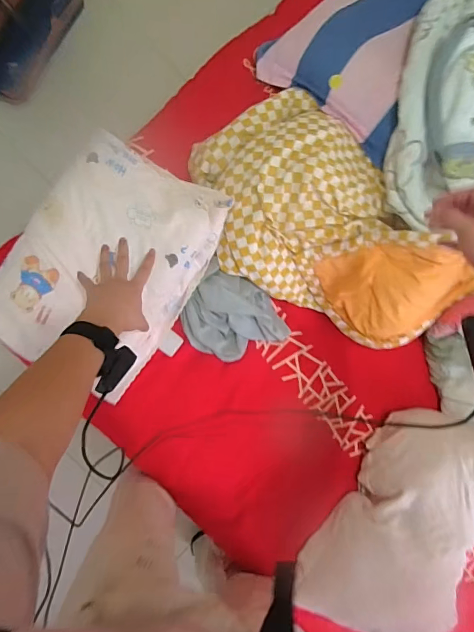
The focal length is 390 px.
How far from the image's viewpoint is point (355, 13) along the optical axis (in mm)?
924

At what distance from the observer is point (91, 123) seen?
5.326 feet

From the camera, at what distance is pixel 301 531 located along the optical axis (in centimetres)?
96.4

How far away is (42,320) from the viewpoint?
77.2 cm

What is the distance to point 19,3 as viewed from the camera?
1310 mm

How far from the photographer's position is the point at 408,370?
107.0 cm

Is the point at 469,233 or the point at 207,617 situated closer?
the point at 469,233

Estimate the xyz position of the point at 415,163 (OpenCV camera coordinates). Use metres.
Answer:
(0.369, -0.316, 0.818)

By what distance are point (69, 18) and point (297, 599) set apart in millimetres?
1965

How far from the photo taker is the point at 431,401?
1.042 metres

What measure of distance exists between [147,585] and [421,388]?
0.807 meters

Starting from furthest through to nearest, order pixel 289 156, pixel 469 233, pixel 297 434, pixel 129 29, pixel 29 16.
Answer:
pixel 129 29 > pixel 29 16 > pixel 297 434 > pixel 289 156 > pixel 469 233

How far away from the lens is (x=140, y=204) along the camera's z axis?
0.785m

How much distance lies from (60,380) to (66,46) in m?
1.538

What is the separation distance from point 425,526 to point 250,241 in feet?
2.358

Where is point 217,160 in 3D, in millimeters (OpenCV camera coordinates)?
(-44, -344, 865)

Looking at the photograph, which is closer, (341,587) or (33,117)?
(341,587)

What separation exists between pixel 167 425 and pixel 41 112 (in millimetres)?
1305

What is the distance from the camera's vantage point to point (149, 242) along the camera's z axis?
77.9cm

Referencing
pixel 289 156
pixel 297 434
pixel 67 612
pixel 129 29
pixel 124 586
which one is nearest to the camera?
pixel 124 586

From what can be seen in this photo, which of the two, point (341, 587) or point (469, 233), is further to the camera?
point (341, 587)

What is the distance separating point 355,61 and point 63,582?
4.062 feet

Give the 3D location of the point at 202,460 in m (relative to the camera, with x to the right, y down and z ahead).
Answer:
(-0.081, 0.342, 0.932)
